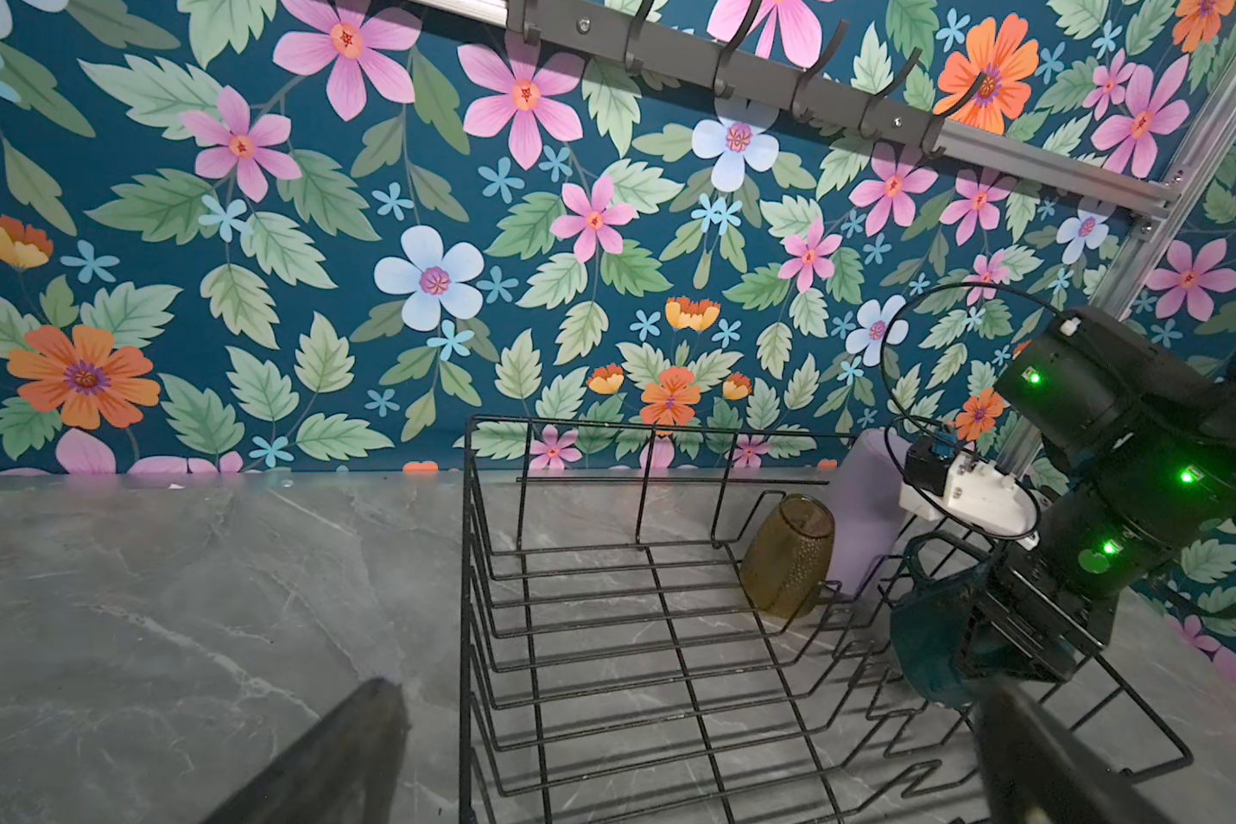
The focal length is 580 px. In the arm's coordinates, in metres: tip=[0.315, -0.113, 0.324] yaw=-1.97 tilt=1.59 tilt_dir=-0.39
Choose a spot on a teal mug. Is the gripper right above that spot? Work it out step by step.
Teal mug: at (926, 652)
Spot straight below the gripper: below the image
Gap right in the image ≈ 0.241 m
Gap up in the image ≈ 0.243 m
Image right, in the arm's axes = (cos(yaw), sin(yaw)) = (cos(-1.97), sin(-1.97)) = (-0.389, -0.921)
Image up, in the arm's axes = (-sin(yaw), cos(yaw)) = (0.921, -0.389)
Move = gap right × image right + gap up × image up = 0.241 × (-0.389, -0.921) + 0.243 × (0.921, -0.389) = (0.130, -0.316) m
Goal = tip + move = (0.315, -0.113) + (0.130, -0.316) = (0.445, -0.429) m
Length of the move = √(0.130² + (-0.316)²) = 0.342 m
Lined up (within 0.02 m)? 0.342 ≥ 0.02, so no
